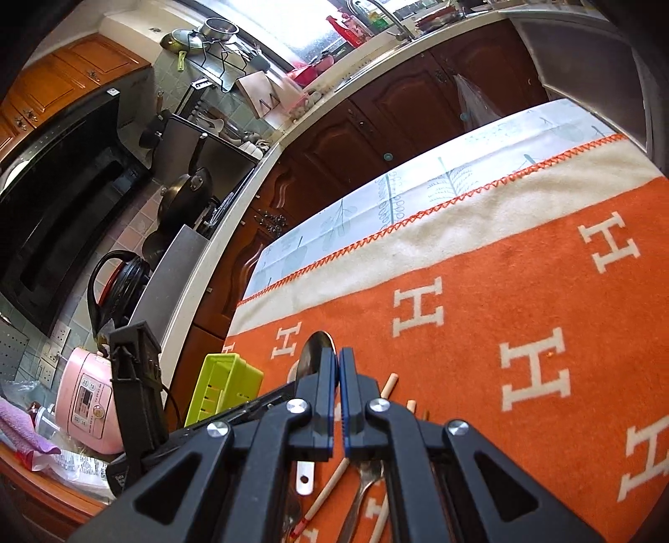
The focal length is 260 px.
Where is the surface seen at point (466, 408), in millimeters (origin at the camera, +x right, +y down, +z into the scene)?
(82, 76, 133)

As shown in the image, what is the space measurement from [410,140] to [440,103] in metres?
0.205

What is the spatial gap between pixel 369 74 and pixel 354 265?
2.677ft

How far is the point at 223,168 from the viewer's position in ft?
3.064

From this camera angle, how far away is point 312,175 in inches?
40.54

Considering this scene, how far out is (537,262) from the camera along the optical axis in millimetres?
142

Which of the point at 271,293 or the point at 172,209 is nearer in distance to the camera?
the point at 271,293

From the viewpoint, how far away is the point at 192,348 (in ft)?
1.568

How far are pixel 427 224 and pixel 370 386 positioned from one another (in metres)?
0.196

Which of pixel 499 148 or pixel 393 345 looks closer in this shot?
pixel 393 345

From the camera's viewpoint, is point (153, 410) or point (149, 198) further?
point (149, 198)

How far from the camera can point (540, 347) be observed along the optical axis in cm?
11.7

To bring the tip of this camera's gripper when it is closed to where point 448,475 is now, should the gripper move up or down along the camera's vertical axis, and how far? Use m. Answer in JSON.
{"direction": "down", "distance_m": 0.019}

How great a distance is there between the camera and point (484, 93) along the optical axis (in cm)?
59.5

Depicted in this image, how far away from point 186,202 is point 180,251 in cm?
29.0

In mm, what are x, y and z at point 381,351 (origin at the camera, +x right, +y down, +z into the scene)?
(38, 53, 204)

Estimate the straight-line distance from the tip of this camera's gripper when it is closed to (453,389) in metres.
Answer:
0.084

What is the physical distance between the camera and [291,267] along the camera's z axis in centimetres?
41.1

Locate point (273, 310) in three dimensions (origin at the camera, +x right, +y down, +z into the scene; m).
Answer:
(-0.092, 0.033, 0.372)

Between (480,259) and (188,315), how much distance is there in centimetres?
52.7

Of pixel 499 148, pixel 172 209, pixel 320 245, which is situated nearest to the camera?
pixel 499 148

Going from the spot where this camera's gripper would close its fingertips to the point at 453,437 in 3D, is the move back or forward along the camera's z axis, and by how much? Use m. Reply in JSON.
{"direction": "back", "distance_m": 0.068}

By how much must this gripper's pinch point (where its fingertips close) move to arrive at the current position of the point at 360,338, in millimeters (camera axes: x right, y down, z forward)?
(22, 9, 99)

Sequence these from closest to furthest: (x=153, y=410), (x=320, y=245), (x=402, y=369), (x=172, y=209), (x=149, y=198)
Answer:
(x=153, y=410) < (x=402, y=369) < (x=320, y=245) < (x=172, y=209) < (x=149, y=198)

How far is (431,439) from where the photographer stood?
66mm

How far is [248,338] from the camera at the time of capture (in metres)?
0.381

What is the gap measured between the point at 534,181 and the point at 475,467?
0.239 m
